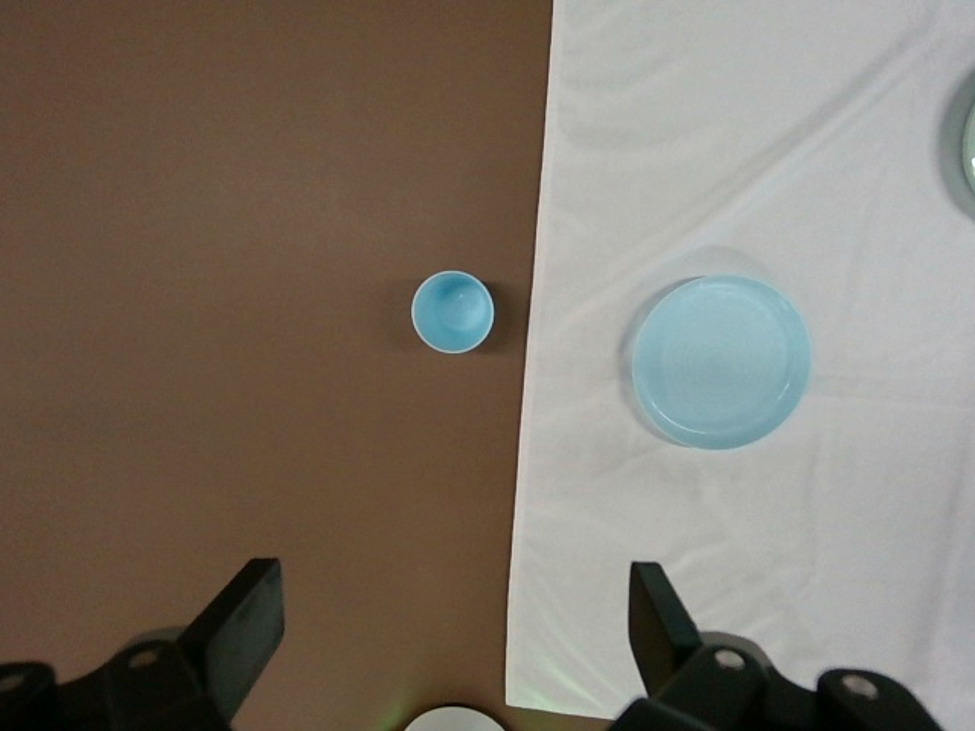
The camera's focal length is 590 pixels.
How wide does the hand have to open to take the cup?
8.5 centimetres.
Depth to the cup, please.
63.1 centimetres.
